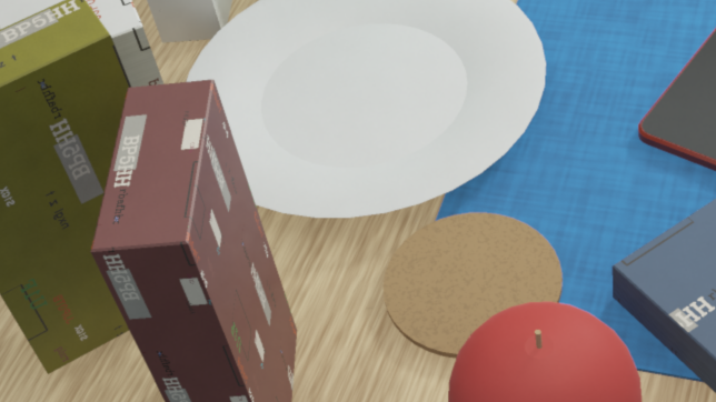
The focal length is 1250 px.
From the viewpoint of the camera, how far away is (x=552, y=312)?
0.536 m

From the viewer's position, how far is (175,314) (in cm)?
48.9

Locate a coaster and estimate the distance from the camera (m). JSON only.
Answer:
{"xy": [466, 278], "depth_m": 0.642}

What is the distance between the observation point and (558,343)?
521mm

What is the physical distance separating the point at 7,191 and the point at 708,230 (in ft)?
1.089

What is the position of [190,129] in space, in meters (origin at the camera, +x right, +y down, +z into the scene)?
(-0.066, -0.028, 0.497)

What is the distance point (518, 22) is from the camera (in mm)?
753

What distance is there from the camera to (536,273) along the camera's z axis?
0.637 metres

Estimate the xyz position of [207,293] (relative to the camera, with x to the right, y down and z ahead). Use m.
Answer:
(-0.057, 0.035, 0.479)

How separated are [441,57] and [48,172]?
277 millimetres

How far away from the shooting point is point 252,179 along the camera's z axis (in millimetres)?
702

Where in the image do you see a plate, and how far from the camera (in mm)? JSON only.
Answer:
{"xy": [374, 88], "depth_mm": 749}

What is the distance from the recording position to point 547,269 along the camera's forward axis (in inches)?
25.09

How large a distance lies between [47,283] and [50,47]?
0.129m

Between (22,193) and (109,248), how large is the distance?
0.129 m

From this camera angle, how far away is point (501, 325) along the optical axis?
536mm
